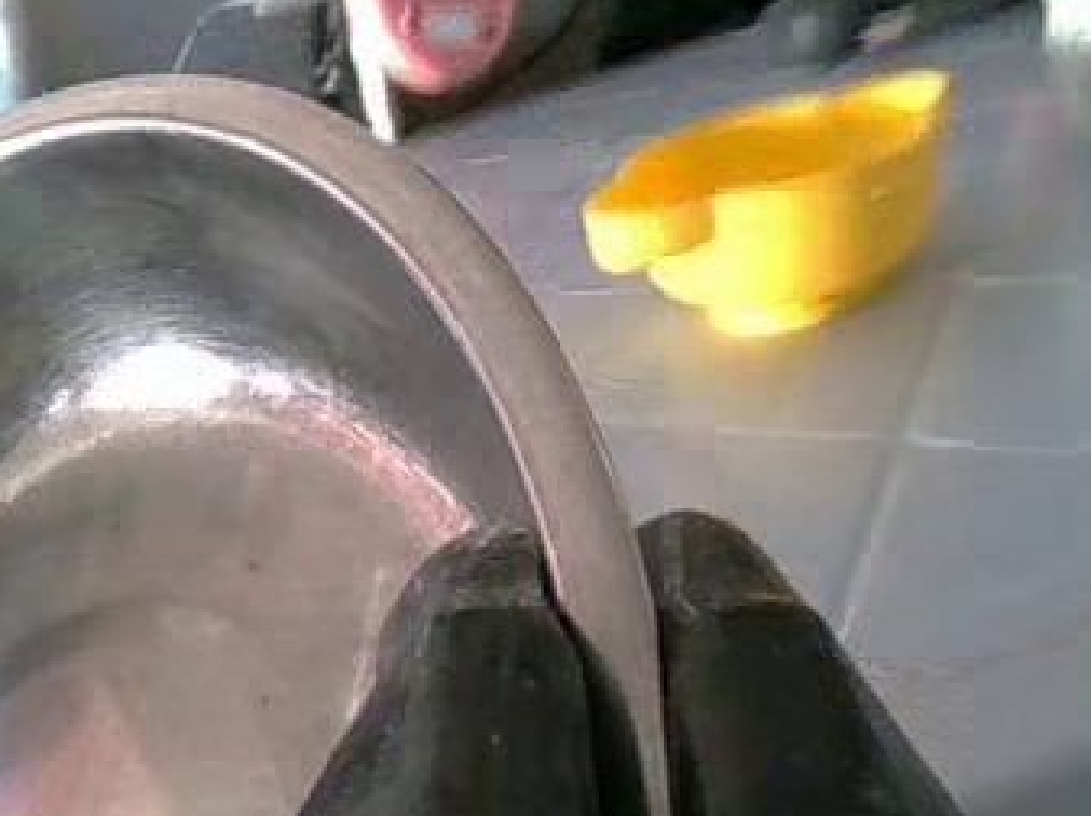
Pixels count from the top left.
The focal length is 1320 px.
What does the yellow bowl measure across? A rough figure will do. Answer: roughly 111 millimetres
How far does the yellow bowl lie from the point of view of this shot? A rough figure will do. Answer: roughly 392 millimetres
